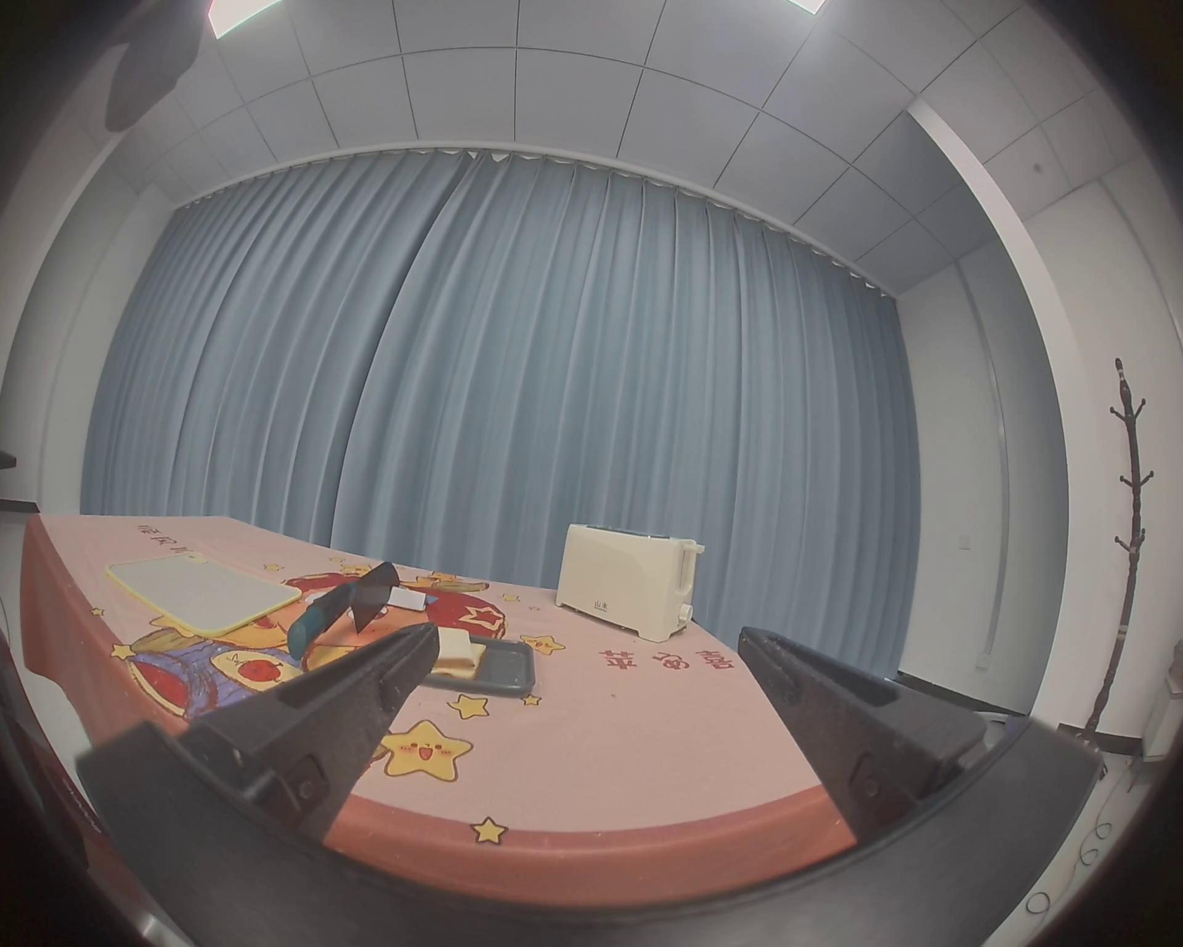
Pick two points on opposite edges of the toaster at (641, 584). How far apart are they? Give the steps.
Physical size ≈ 23.2 cm
Opposite edges: (561, 570), (692, 594)
Apparent size = sqrt((692 - 561)^2 + (594 - 570)^2) = 133 px
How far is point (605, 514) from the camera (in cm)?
117.8
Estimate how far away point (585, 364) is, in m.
1.231
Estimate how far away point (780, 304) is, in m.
1.401
